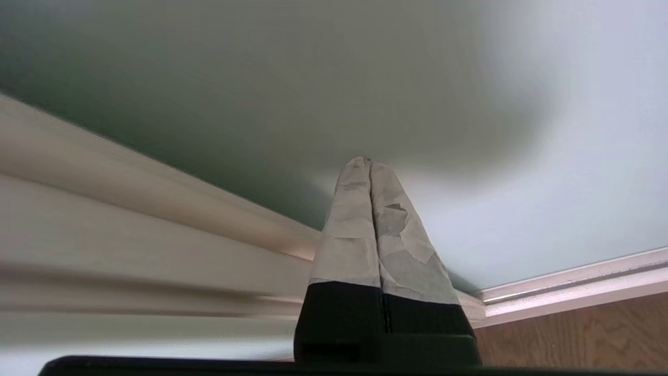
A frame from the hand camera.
What distance is pixel [643, 340] from the camera at?
0.511 meters

How far are pixel [571, 342] and pixel [507, 339] from each other?
0.095 meters

Estimate depth: pixel [507, 303].
0.560 meters

What depth would a depth sensor at the camera report for pixel [507, 339]?
0.590 meters

Camera distance of pixel [519, 315]?
0.550 meters

Where along the depth axis is pixel [631, 309], counting from the camera?
0.529 meters

